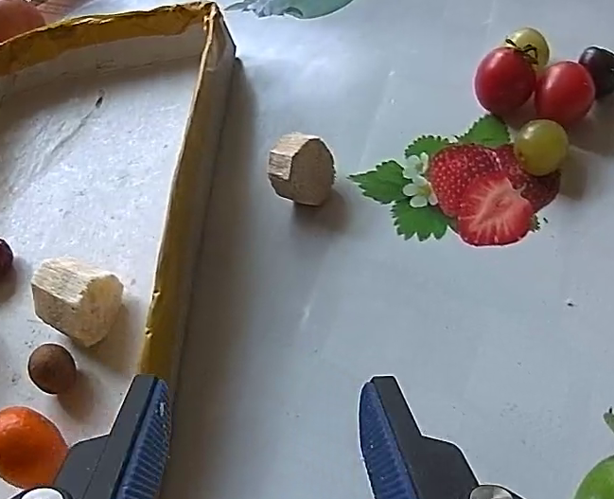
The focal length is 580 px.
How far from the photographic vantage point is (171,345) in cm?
22.5

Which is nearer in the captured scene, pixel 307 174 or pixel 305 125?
pixel 307 174

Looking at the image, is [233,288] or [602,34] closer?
[233,288]

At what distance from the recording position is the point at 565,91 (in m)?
0.242

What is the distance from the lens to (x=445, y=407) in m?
0.206

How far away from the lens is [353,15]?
32.7cm

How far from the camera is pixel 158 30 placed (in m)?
0.327

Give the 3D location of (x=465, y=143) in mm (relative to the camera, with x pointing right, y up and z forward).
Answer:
(76, 50, 269)

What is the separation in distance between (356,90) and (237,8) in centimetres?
11.5

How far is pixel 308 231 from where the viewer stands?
262 mm

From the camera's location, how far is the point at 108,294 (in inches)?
9.61

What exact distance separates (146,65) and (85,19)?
5.1cm

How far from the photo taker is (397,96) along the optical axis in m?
0.292

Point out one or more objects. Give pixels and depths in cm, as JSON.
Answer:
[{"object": "fruit-print tablecloth", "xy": [434, 329], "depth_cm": 22.5}, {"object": "tan chunk", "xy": [301, 169], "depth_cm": 25.2}]

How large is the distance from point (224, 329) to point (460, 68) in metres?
0.180

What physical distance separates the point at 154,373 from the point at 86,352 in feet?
0.202

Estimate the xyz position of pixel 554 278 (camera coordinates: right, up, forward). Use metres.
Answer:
(0.102, -0.012, 0.223)

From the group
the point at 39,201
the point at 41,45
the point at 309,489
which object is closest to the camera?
the point at 309,489
